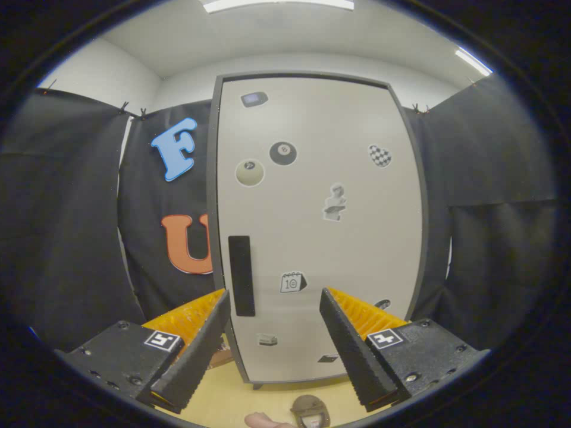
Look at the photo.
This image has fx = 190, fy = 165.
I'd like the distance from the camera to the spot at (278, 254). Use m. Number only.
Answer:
0.286
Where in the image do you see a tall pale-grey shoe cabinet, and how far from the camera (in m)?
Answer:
(319, 237), 0.289 m
